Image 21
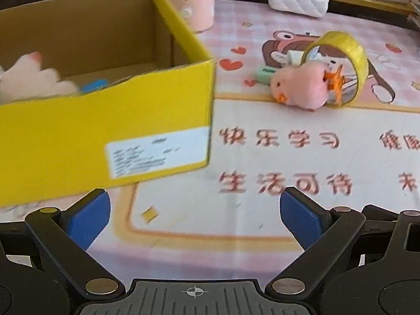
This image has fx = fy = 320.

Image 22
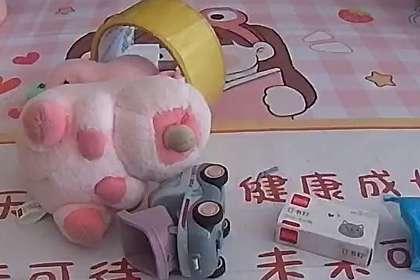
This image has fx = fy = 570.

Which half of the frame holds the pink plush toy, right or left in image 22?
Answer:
Left.
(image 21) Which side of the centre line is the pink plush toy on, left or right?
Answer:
Left.
